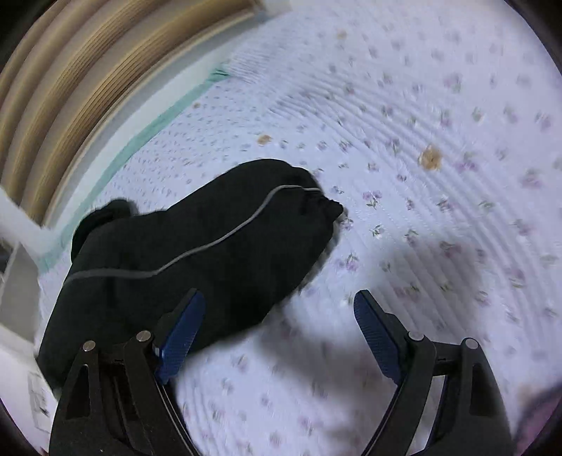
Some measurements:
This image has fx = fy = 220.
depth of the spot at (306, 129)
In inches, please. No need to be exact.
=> Depth: 11 inches.
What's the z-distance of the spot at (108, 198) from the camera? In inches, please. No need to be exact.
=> Roughly 24 inches from the viewpoint.
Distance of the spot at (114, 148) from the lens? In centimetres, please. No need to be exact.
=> Estimated at 64 centimetres.
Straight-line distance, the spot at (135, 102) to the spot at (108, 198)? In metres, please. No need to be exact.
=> About 0.37 metres apart.
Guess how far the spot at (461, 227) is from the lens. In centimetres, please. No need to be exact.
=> The spot at (461, 227) sits about 14 centimetres away.
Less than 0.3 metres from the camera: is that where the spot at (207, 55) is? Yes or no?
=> No.
